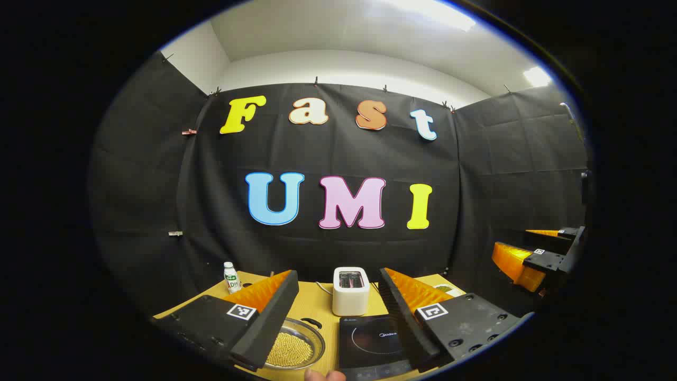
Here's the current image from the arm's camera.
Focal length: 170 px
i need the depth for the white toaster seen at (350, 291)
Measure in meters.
Somewhere near 0.469 meters.
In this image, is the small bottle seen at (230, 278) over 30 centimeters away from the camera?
yes
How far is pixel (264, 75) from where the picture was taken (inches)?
About 40.1 inches from the camera.
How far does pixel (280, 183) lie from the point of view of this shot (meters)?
I'd estimate 0.910 meters.
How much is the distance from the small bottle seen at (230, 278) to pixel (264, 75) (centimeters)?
Around 164.5 centimeters, point to point.
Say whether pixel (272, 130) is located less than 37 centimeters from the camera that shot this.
no
